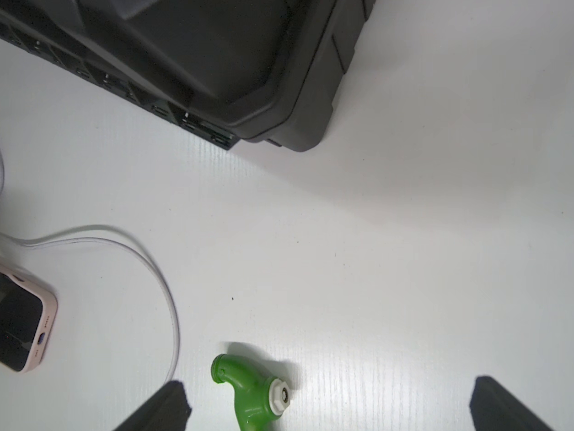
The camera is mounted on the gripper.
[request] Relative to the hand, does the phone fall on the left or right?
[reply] left
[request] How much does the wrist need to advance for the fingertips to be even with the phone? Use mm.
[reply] 169 millimeters
